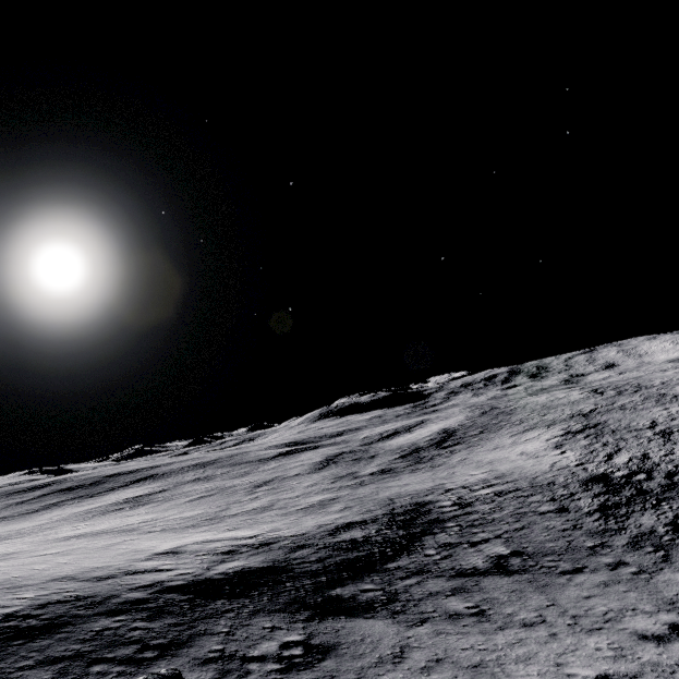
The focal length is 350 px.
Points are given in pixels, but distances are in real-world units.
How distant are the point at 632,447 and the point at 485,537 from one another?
2129 centimetres

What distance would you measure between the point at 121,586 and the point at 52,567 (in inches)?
230

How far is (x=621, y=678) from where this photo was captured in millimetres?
8713

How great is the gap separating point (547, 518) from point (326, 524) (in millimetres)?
13485

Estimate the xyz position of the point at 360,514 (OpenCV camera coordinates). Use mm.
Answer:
(1484, 12597, 24930)

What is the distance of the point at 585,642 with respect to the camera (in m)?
10.2

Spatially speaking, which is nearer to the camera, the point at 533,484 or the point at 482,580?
the point at 482,580

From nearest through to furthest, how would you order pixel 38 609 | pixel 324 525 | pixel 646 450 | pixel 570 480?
pixel 38 609 < pixel 324 525 < pixel 570 480 < pixel 646 450

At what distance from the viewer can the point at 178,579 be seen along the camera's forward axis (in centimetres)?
1546

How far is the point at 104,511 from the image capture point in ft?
149

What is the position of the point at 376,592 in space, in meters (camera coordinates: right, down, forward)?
(1.49, 10.22, 14.07)

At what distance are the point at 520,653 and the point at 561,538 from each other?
30.9 feet

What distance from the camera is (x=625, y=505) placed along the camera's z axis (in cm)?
2012

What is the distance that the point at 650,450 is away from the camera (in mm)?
28417

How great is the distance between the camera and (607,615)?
11.4 meters

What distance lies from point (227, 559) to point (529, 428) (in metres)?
44.2

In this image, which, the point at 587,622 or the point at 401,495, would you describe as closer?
the point at 587,622

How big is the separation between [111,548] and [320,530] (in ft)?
41.6

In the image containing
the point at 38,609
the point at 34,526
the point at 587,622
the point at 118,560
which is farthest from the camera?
the point at 34,526

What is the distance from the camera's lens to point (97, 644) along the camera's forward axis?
10516 mm

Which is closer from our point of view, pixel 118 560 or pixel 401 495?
pixel 118 560

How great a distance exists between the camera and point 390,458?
48876mm

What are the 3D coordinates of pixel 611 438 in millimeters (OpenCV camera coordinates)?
(27207, 10014, 34808)
